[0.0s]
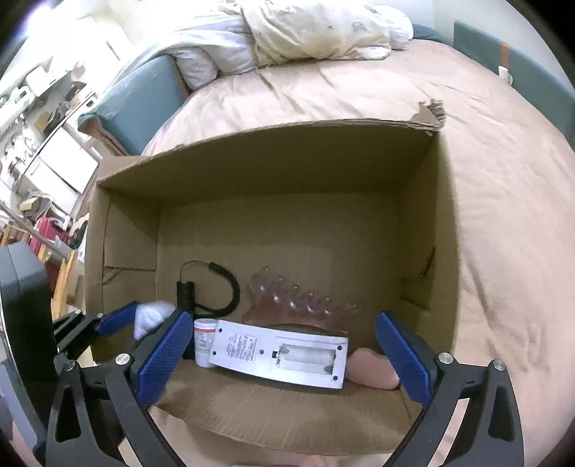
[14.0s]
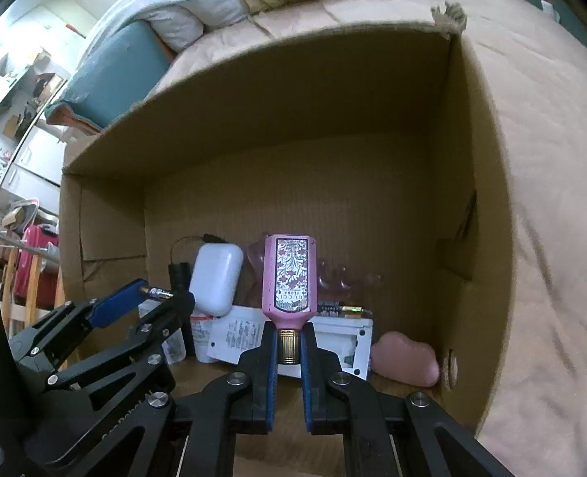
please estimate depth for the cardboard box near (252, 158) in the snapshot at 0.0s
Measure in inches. 5 in
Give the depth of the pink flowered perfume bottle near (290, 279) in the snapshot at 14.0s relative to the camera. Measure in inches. 4 in
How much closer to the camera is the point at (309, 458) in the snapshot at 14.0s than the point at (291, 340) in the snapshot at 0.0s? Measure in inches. 4 in
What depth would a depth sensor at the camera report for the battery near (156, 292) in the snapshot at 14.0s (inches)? 6 in
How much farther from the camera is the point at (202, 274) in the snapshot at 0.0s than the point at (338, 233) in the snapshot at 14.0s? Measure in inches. 2 in
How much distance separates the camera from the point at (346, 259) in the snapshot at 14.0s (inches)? 7 in
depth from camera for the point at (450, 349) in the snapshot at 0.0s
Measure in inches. 3 in
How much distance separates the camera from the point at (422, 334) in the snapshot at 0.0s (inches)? 5 in
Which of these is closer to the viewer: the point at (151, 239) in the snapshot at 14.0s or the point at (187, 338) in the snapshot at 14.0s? The point at (187, 338) in the snapshot at 14.0s
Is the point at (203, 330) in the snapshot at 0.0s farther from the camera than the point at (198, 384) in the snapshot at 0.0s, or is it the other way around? The point at (203, 330) in the snapshot at 0.0s
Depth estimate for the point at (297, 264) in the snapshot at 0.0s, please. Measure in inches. 8 in
